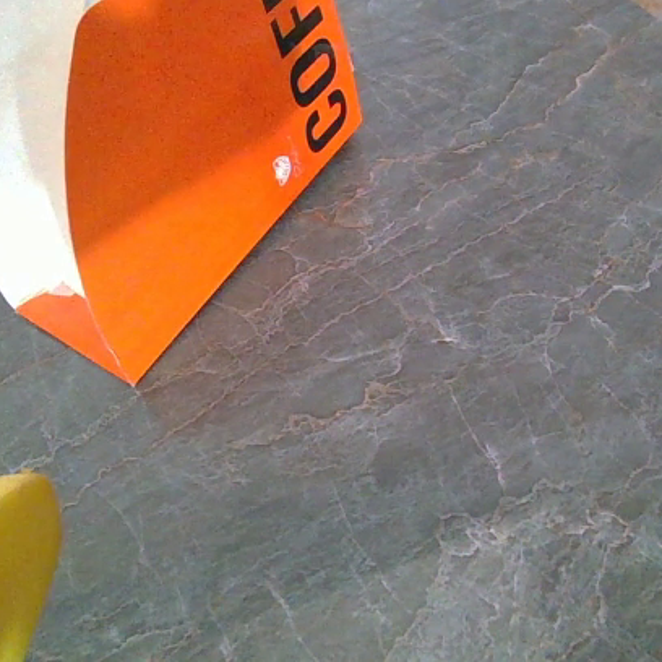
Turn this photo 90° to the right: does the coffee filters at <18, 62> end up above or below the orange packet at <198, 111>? Above
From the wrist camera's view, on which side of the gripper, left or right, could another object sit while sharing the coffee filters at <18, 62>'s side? Left
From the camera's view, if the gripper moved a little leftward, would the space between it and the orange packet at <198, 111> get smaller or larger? Smaller
